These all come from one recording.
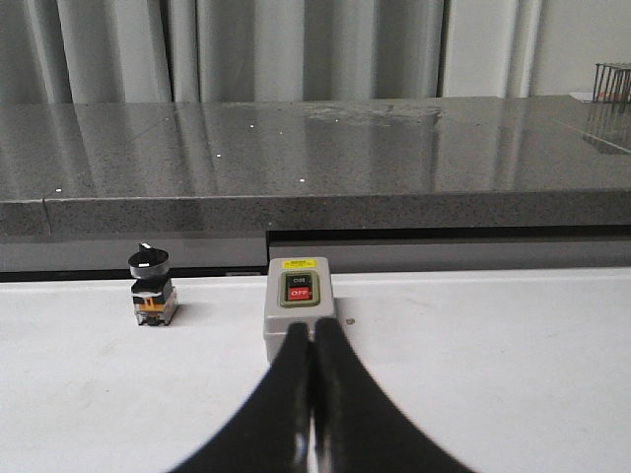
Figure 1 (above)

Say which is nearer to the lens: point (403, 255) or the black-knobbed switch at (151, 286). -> The black-knobbed switch at (151, 286).
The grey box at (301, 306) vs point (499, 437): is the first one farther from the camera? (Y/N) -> Y.
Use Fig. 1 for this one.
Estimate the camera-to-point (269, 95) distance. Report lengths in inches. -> 43.4 inches.
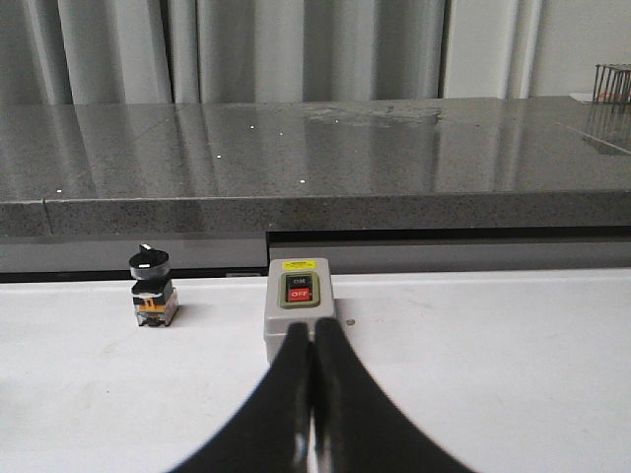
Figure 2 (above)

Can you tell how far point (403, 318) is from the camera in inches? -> 17.9 inches.
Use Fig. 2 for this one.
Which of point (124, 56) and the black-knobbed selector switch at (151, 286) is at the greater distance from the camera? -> Point (124, 56).
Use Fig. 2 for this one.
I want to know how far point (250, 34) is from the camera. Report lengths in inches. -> 41.9 inches.
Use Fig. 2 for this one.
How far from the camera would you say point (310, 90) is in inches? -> 42.7 inches.
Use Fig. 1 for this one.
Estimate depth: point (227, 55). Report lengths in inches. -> 41.3 inches.
